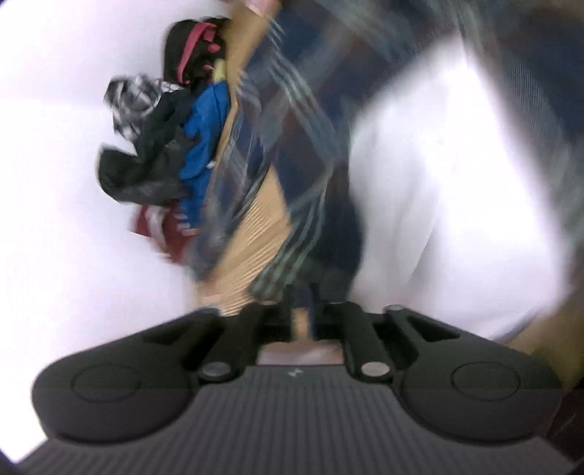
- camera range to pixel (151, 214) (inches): 22
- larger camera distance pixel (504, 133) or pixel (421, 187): pixel (421, 187)
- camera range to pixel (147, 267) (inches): 28
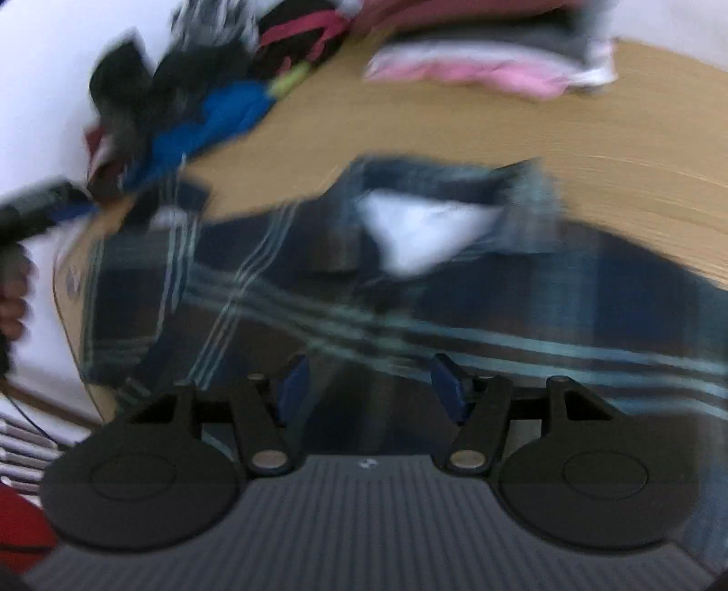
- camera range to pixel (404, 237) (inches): 8
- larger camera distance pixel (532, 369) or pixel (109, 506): pixel (532, 369)
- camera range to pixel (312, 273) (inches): 9
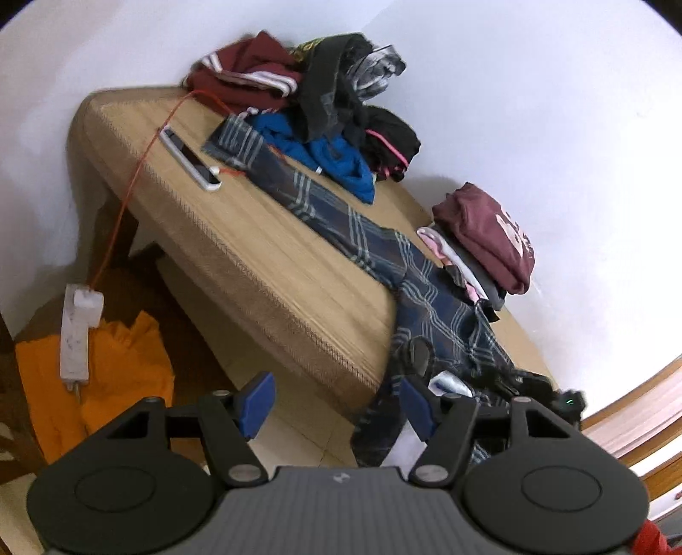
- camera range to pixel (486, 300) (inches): 30
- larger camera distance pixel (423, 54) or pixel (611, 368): pixel (611, 368)
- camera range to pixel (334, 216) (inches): 21
